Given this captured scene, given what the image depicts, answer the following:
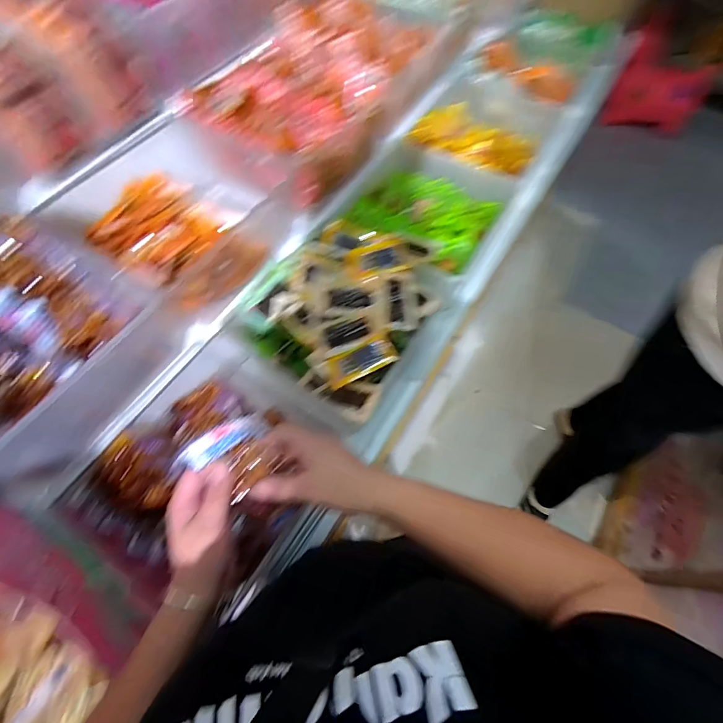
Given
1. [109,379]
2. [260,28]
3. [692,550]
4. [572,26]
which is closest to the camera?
[109,379]

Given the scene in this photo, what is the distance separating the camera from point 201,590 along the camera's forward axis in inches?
12.04

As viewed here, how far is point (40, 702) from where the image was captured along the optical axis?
36.4 cm

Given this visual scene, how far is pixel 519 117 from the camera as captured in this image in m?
0.970

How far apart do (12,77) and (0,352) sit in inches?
13.92

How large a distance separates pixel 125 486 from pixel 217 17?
0.834 m

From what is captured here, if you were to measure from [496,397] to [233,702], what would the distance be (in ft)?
4.161

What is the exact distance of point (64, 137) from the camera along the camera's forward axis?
55.9cm

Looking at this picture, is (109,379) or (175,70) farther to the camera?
(175,70)

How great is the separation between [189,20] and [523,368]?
4.175ft

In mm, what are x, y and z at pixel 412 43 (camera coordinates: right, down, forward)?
(114, -707, 842)

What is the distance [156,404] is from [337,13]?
881mm

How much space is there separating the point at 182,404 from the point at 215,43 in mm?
678

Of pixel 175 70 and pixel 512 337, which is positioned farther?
pixel 512 337

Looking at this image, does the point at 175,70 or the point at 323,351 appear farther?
the point at 175,70

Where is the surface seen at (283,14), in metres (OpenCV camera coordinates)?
(-0.159, -0.708, 0.773)

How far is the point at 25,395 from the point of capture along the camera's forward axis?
51.2cm

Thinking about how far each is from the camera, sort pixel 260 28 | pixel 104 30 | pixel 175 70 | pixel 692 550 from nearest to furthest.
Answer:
pixel 104 30 → pixel 175 70 → pixel 260 28 → pixel 692 550

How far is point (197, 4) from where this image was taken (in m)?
0.675

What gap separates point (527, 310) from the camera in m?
1.349

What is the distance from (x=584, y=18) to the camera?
116.8 cm

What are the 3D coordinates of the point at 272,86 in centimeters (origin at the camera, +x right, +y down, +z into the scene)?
(-16.0, -49.2, 67.8)

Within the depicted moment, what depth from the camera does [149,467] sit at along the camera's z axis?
551 mm
